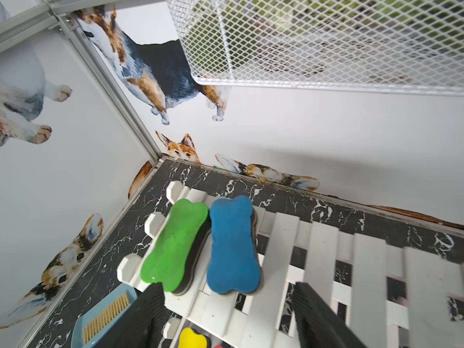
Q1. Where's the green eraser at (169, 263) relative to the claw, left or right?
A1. left

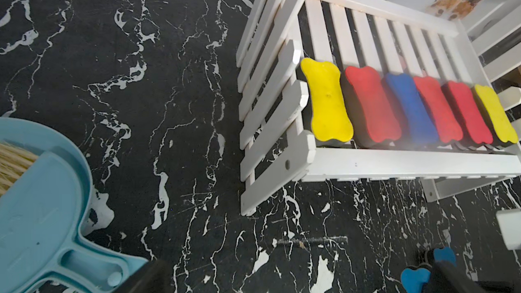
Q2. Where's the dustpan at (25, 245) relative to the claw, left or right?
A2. left

